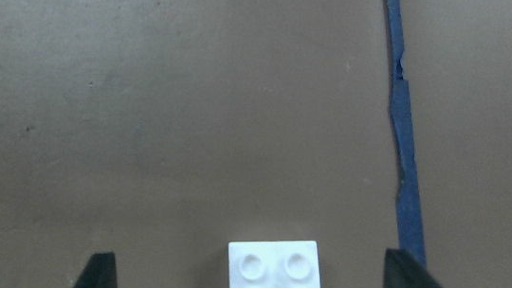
required end effector move to reach the small white four-stud plastic brick at (275, 283) (centimetres; use signs: + is left and up and forward):
(-0.9, -0.4, -0.7)
